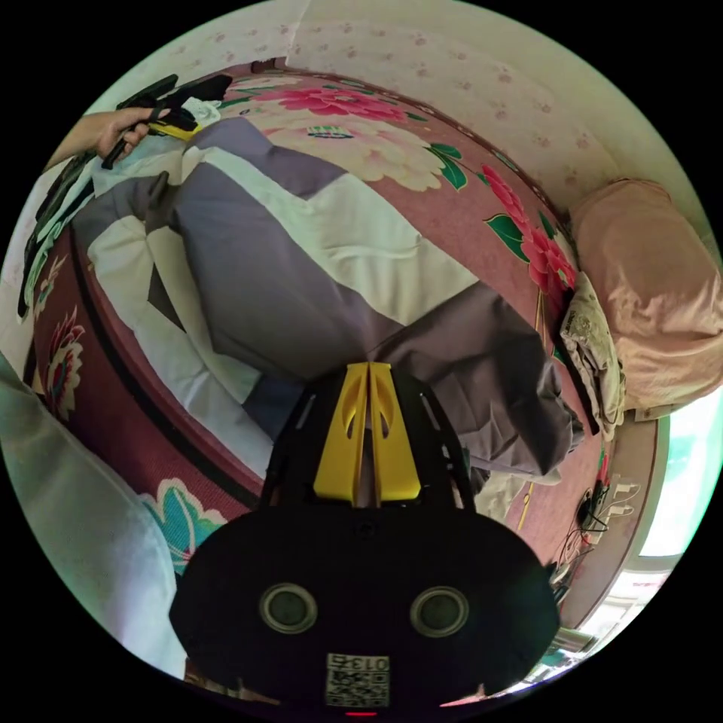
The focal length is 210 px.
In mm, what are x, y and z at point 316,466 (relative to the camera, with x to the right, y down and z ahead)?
(-16, 33, 66)

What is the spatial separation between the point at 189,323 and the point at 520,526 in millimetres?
516

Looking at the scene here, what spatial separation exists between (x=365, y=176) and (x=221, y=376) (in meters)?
0.369

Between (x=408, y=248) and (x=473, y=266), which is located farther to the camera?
(x=473, y=266)

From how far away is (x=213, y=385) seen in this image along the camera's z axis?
0.135 meters

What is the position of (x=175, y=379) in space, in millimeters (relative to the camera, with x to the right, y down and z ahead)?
(-148, 9, 129)

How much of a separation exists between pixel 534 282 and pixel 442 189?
0.288 m

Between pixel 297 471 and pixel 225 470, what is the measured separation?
0.462 feet

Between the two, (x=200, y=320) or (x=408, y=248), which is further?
(x=408, y=248)

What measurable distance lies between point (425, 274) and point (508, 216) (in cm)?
51.4

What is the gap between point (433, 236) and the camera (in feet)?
0.920

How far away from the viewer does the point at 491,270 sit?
312 mm

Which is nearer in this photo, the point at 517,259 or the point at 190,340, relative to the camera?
the point at 190,340

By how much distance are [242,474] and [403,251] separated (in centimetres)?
25.3

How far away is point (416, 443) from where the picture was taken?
74mm

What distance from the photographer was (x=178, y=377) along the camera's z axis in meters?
0.129

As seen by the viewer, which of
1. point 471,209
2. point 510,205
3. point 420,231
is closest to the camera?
point 420,231

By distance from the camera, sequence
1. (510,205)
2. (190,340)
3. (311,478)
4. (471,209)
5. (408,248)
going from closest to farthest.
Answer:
(311,478) < (190,340) < (408,248) < (471,209) < (510,205)

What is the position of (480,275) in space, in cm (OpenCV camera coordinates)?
(19.2, -15.3, 29.8)

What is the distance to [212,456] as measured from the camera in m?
0.148

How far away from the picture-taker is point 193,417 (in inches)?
5.35

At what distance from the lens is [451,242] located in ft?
0.955

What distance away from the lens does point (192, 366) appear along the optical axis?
0.131m
